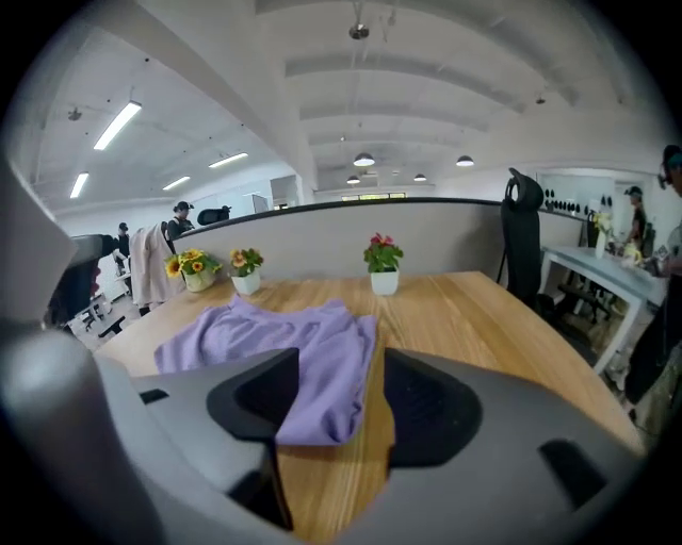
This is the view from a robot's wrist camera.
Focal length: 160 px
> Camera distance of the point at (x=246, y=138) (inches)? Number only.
131.3
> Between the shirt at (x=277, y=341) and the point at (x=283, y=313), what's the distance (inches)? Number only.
4.7
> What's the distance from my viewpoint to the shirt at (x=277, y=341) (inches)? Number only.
9.7
